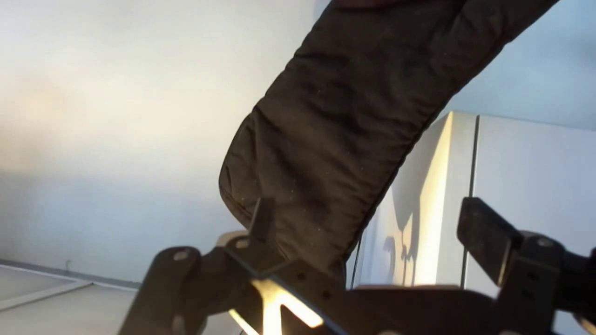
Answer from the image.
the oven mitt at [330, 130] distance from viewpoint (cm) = 27
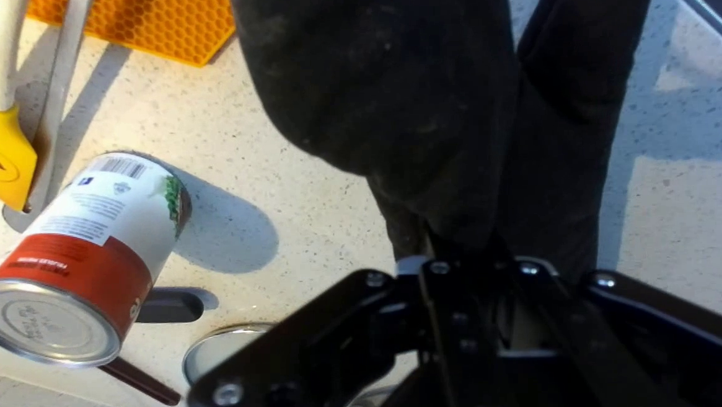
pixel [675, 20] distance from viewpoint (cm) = 22
